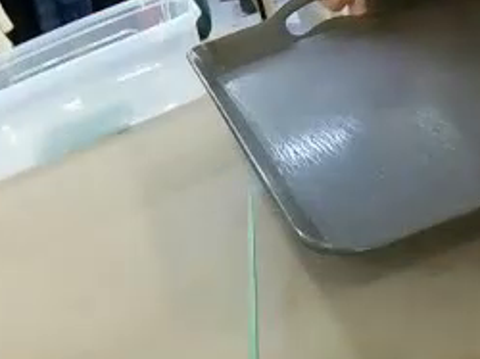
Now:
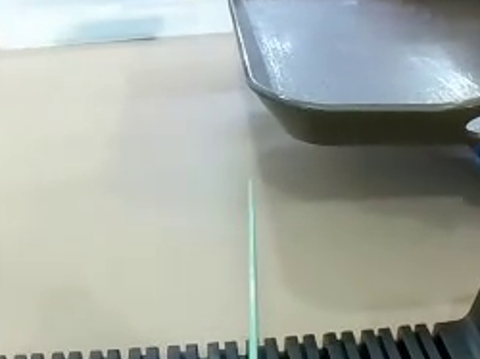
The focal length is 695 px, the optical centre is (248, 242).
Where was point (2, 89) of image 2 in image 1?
[6, 230]
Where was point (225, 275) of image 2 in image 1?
out of view
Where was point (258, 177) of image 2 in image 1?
[288, 268]
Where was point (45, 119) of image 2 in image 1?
[62, 257]
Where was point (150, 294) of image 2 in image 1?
out of view
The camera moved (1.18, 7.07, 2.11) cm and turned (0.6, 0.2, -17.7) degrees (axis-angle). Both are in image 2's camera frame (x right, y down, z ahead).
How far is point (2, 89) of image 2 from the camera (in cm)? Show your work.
Same point in image 1: (6, 230)
Lens distortion: too large to triangulate
Depth ~ 63.3 cm
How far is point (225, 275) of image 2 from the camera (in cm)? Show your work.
Same point in image 1: out of view, so can't triangulate
Depth ~ 34.3 cm
